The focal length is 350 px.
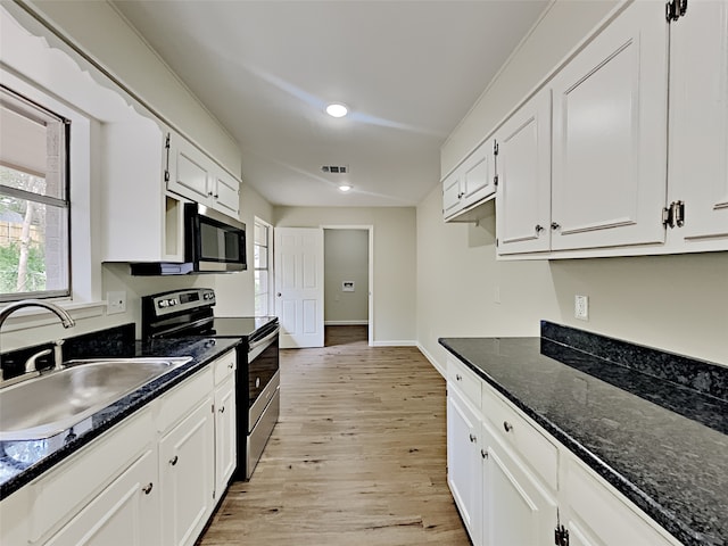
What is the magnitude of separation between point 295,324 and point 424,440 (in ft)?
11.6

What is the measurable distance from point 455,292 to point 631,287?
2515 millimetres

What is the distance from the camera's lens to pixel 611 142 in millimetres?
1132

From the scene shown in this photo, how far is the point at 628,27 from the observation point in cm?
105

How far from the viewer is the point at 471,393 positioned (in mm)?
1643

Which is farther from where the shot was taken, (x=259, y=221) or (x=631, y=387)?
(x=259, y=221)

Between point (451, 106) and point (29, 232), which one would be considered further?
point (451, 106)

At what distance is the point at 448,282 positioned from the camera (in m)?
4.20

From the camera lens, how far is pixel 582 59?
1261mm

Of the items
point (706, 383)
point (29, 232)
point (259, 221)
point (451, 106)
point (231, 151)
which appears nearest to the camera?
point (706, 383)

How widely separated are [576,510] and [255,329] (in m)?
2.04

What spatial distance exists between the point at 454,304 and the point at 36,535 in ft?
12.0

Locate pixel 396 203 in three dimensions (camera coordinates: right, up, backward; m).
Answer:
(0.53, 1.13, -5.71)

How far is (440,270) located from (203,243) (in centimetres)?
313

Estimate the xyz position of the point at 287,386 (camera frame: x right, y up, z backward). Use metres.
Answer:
(-0.87, -1.29, -4.01)

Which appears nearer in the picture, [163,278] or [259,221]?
[163,278]

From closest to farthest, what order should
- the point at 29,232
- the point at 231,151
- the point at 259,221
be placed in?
the point at 29,232
the point at 231,151
the point at 259,221

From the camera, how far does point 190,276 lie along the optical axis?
8.93 ft

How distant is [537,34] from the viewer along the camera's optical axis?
1.61m

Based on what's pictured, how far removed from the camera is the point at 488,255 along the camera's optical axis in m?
2.99

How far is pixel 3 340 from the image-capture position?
49.6 inches

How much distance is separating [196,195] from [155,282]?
0.61 metres

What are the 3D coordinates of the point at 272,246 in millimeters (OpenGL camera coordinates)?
(-1499, 437, -5758)
